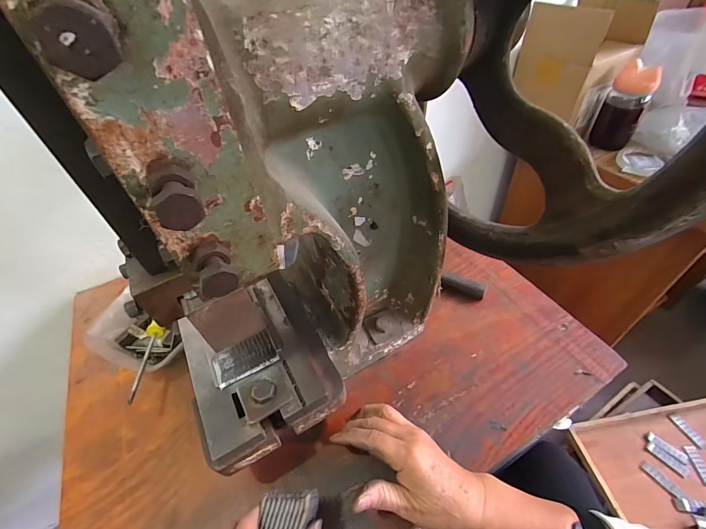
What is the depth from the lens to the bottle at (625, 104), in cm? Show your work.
Edge pixels: (640, 59), (593, 147)
Actual size across the view: about 18.8 cm
Size in the image = sqrt((640 - 593)^2 + (147 - 59)^2) = 100 px
Focal length: about 340 px
Depth = focal length * actual size / size in the image = 340 * 18.8 / 100 = 63.9 cm
